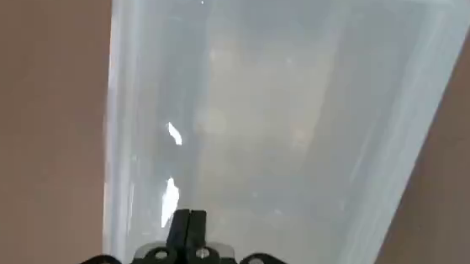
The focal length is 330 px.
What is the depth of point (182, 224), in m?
0.134
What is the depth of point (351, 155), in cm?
27.4
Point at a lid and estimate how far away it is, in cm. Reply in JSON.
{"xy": [281, 66], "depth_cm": 26.0}
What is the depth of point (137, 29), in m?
0.169
